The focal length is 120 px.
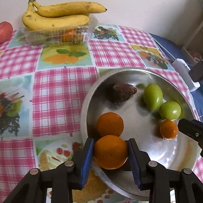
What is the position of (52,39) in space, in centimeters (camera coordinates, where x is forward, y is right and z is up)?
(24.6, -12.3, 15.4)

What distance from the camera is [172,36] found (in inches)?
17.99

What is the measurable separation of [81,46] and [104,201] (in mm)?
324

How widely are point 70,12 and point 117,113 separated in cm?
27.5

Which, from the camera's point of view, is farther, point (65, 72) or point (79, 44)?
point (79, 44)

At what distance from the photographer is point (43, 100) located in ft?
0.611

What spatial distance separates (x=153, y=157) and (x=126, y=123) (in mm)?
79

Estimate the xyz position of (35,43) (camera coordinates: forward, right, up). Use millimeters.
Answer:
(242, -168, 150)

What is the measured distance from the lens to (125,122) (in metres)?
0.199

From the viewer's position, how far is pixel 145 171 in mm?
64

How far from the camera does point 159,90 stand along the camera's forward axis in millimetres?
207

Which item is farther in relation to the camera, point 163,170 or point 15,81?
point 15,81

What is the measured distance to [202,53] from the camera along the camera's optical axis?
1.629 ft

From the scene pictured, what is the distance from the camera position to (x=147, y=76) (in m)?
0.232

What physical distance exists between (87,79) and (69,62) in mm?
57

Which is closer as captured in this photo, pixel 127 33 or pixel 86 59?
pixel 86 59

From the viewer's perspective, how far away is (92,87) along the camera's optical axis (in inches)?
7.05
